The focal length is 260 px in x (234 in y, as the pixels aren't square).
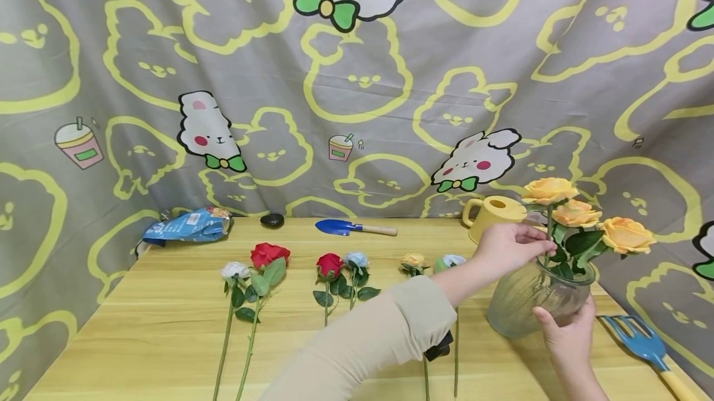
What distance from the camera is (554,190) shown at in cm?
31.0

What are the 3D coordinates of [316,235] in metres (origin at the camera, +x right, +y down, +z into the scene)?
(-0.102, 0.094, 0.648)

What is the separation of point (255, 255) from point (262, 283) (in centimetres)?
7.3

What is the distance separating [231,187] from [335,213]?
0.270 metres

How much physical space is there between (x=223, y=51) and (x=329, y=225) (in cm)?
45.3

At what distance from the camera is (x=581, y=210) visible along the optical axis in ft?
1.118

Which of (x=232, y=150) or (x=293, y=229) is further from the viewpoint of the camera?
(x=293, y=229)

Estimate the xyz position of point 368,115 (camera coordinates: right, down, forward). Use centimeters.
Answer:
(2.3, -19.4, 52.8)

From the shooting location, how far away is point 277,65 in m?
0.468

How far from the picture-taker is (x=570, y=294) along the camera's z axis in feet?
1.154

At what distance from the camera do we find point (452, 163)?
62.0cm

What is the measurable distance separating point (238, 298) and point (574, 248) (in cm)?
55.0

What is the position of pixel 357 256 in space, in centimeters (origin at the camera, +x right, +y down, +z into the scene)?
(0.0, 12.8, 54.4)

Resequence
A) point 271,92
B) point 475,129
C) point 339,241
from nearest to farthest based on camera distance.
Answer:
1. point 271,92
2. point 475,129
3. point 339,241

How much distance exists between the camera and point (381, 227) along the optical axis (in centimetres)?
66.9

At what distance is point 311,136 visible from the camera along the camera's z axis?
22.15 inches

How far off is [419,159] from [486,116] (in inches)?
6.32

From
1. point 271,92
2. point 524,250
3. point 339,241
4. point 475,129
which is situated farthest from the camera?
point 339,241

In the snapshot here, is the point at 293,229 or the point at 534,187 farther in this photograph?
the point at 293,229

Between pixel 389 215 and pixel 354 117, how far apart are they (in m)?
0.316

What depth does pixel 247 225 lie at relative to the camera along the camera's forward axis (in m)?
0.661

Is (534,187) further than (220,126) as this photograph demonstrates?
No

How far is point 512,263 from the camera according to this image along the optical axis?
0.309 metres
